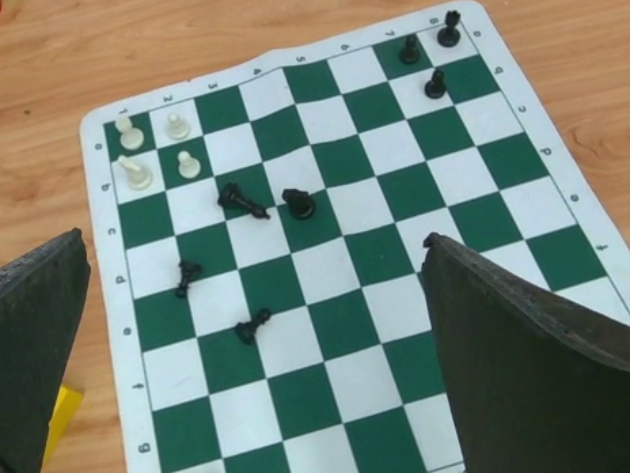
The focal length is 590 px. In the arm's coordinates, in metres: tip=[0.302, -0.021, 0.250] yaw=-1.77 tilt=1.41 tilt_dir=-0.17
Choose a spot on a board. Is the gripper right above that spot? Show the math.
Board: at (353, 316)
Going straight down, the gripper lands at: (319, 400)
Error right in the picture ~ 0.024 m
Error up in the picture ~ 0.050 m
Picture right, in the arm's axes = (cos(yaw), sin(yaw)) = (cos(-1.77), sin(-1.77)) = (-0.198, -0.980)
Picture up, in the arm's axes = (-sin(yaw), cos(yaw)) = (0.980, -0.198)
Move = error right * picture right + error up * picture up = 0.024 * (-0.198, -0.980) + 0.050 * (0.980, -0.198) = (0.044, -0.033) m
Target = tip + move = (0.302, -0.021) + (0.044, -0.033) = (0.346, -0.054) m
Distance to move = sqrt(0.044**2 + (-0.033)**2) = 0.055 m
Lined up (within 0.02 m)? 0.055 >= 0.02, so no
